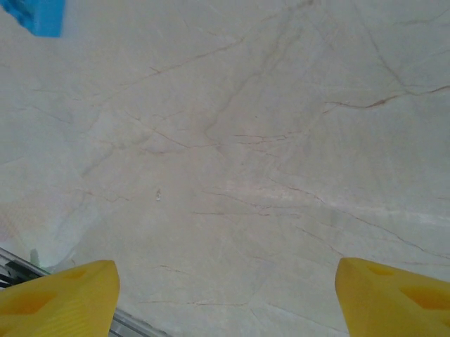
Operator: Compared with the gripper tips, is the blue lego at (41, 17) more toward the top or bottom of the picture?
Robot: top
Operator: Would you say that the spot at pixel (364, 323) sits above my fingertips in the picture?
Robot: no
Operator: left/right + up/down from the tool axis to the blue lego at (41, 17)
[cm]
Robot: 12.6 left; 8.3 up
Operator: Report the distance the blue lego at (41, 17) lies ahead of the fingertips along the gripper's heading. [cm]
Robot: 14.6
